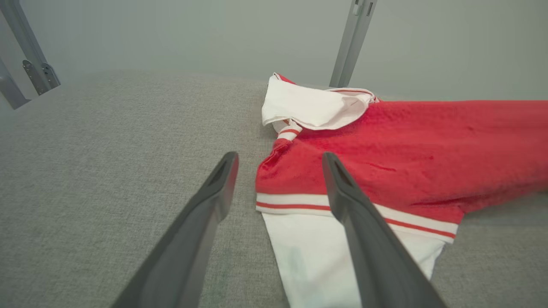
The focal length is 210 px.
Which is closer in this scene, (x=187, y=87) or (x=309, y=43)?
(x=187, y=87)

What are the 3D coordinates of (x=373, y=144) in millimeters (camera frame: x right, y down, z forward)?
(104, -4, 217)

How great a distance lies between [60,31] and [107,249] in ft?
2.465

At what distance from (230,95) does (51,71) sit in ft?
2.377

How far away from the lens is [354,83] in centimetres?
69.9

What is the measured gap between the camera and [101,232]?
0.473 ft

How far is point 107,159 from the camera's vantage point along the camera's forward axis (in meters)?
0.192

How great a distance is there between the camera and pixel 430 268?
5.80 inches

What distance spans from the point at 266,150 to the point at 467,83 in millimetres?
826

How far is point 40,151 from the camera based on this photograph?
19.2 cm

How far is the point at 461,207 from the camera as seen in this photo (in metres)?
0.180

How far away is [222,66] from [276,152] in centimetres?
54.6

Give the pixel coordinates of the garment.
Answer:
(406, 154)

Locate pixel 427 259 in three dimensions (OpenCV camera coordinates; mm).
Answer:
(115, 83, 152)

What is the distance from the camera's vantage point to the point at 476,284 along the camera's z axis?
5.64 inches

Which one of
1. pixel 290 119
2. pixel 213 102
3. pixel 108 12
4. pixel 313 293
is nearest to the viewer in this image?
pixel 313 293

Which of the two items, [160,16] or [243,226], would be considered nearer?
[243,226]

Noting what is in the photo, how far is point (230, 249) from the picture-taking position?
147 mm
